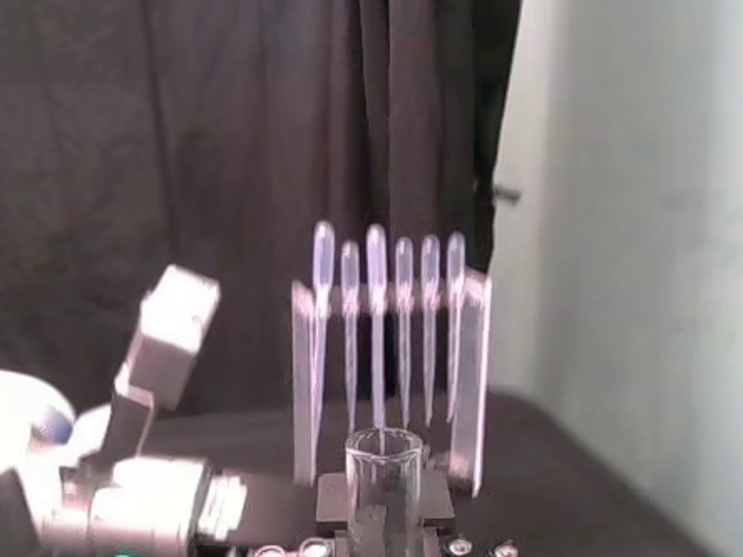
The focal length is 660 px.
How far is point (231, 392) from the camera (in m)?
0.834
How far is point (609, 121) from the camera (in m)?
1.040
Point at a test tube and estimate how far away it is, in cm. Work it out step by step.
Position in the image: (387, 556)
Edges: (349, 527), (423, 526)
Apparent size = √((423 - 349)² + (527 - 526)²) = 74 px
Real size ≈ 1.7 cm
Distance from the camera = focal length × real size / apparent size = 660 × 1.7 / 74 = 15.2 cm
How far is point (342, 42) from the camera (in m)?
0.967
